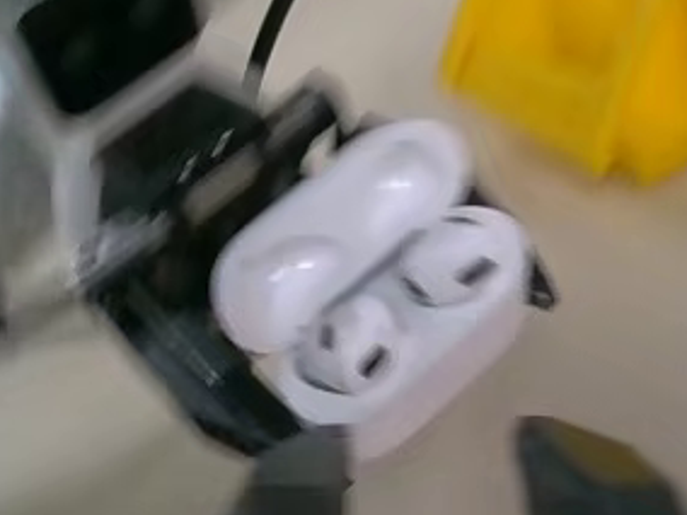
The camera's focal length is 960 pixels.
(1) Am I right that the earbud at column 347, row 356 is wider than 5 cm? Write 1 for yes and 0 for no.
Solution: 0
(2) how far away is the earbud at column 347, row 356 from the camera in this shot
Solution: About 17.7 cm from the camera.
